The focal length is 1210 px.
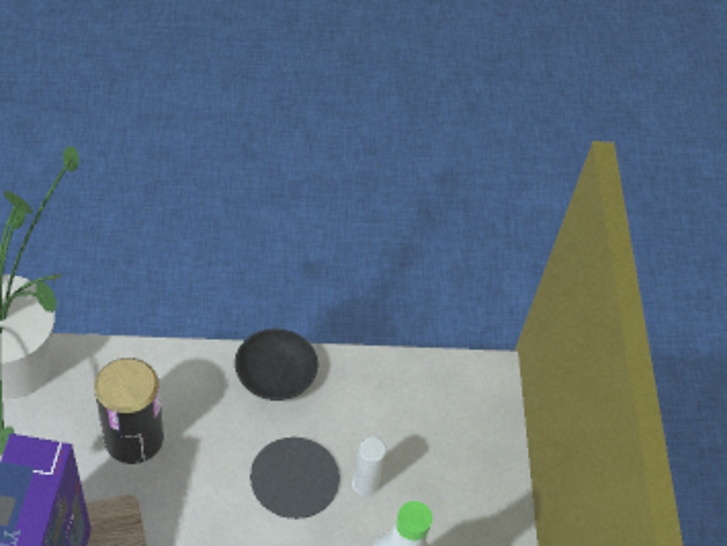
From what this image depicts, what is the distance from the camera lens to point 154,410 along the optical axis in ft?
4.047

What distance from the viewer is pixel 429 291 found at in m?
2.625

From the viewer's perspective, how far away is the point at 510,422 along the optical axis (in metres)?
1.378

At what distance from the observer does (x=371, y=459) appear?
1.237 meters

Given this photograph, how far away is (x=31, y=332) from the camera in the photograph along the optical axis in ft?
4.153

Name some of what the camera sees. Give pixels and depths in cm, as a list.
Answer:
- can [130,410]: 120.4 cm
- bowl [275,365]: 138.8 cm

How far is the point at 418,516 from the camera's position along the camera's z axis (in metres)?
1.045

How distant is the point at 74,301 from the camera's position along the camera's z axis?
8.277 feet
